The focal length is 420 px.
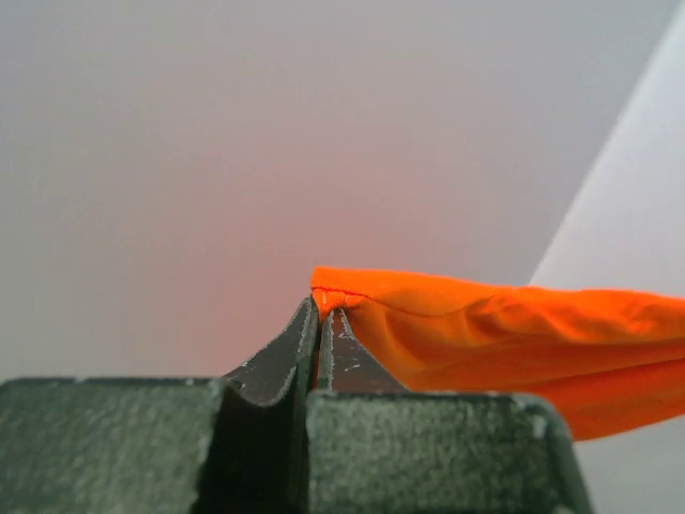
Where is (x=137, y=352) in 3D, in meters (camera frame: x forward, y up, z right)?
(0.489, -0.109, -0.239)

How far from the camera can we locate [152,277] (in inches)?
17.78

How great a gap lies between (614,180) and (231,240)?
2.227 ft

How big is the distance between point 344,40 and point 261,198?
0.625ft

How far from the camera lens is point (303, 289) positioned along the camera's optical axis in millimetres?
570

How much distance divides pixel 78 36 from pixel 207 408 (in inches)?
15.93

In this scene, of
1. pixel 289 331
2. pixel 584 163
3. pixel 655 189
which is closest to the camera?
pixel 289 331

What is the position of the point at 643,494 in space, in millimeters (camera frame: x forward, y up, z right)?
(713, -403, 520)

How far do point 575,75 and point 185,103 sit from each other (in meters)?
0.58

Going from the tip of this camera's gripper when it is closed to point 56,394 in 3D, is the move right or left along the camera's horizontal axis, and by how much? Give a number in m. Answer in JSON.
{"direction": "left", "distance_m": 0.017}

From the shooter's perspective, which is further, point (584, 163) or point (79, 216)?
point (584, 163)

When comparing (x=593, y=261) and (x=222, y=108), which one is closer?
(x=222, y=108)

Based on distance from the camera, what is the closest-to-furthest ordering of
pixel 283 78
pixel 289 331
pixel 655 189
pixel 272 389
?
1. pixel 272 389
2. pixel 289 331
3. pixel 283 78
4. pixel 655 189

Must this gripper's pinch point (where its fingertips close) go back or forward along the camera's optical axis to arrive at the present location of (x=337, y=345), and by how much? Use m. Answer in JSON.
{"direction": "back", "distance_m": 0.049}

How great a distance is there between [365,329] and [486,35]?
0.52 m

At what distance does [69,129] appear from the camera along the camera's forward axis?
0.36m

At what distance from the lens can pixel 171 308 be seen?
48.2cm

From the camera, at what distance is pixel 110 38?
34.2cm

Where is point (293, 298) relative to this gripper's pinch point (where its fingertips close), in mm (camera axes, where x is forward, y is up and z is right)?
(420, -34, -58)

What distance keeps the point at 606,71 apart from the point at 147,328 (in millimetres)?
783

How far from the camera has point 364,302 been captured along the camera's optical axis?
142 millimetres

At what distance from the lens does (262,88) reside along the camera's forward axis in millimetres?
420

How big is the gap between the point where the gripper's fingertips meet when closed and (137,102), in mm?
326

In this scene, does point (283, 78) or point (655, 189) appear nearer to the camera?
point (283, 78)

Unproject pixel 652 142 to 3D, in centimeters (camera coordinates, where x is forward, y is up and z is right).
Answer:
(69.3, 19.5, 52.1)

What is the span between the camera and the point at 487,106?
1.906 ft

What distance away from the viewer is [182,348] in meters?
0.52
